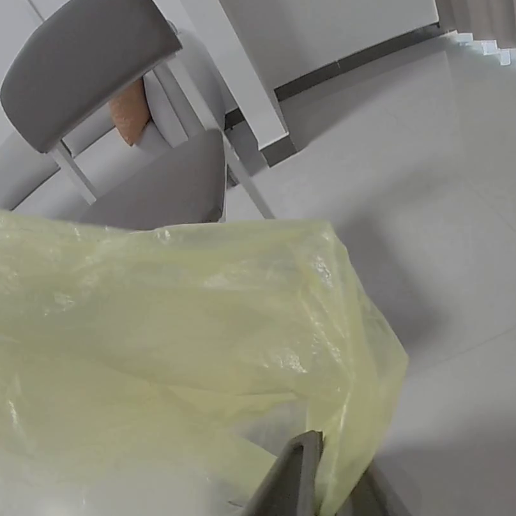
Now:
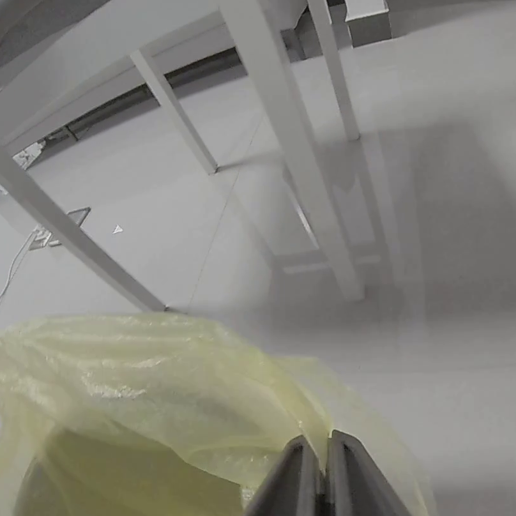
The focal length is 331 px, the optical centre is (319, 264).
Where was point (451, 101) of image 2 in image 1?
[351, 204]
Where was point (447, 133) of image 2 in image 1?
[354, 233]
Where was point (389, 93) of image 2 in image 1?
[308, 207]
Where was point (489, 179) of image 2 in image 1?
[386, 260]
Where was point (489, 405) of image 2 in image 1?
[416, 397]
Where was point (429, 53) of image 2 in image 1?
[328, 162]
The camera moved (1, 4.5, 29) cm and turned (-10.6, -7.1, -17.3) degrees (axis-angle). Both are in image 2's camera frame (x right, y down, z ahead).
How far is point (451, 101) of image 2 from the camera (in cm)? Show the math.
Same point in image 1: (351, 204)
Lens distortion: too large to triangulate
Depth by eye ≈ 63.9 cm
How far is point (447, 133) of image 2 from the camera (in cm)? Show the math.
Same point in image 1: (354, 233)
Lens distortion: too large to triangulate
Depth by eye ≈ 57.7 cm
